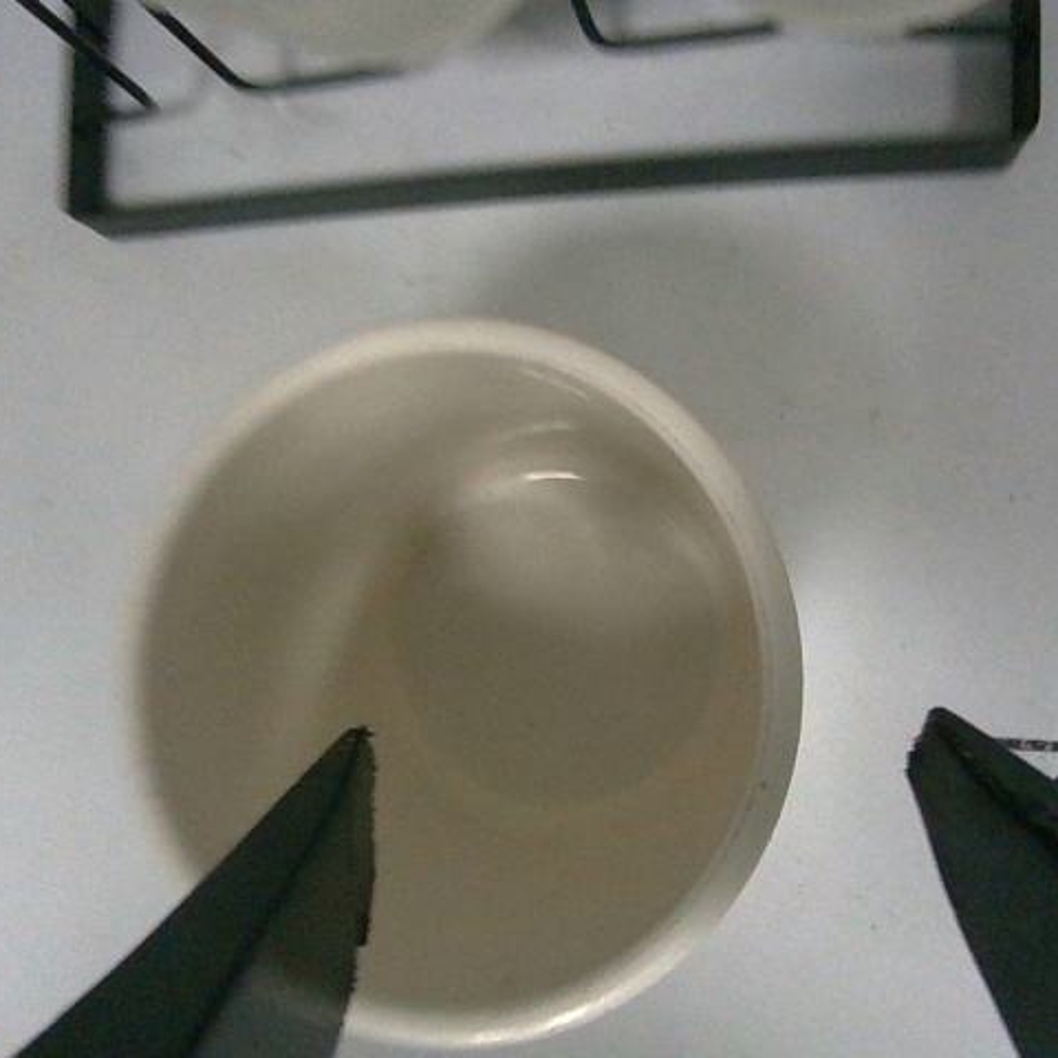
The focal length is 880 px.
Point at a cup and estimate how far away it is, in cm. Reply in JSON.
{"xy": [488, 664], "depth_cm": 20.0}
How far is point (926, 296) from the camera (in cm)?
19.0
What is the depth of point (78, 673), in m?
0.229
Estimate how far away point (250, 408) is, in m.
0.128
